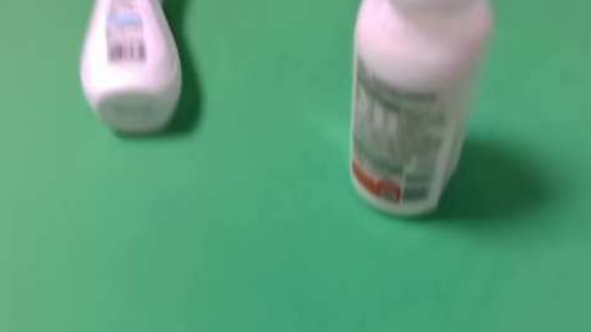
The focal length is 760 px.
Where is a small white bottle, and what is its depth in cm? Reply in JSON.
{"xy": [421, 34], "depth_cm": 26.1}
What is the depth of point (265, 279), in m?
0.351
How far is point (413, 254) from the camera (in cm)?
35.6
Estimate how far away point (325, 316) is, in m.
0.340
